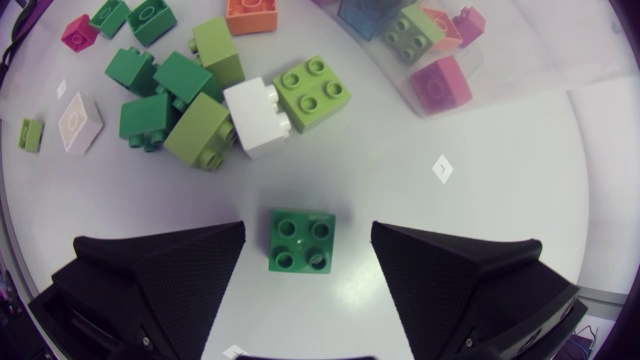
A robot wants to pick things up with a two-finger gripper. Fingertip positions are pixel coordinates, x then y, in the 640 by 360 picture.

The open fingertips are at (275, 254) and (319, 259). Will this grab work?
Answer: No

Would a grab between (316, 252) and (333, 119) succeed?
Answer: No

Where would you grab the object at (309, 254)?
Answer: [[250, 233], [347, 239]]

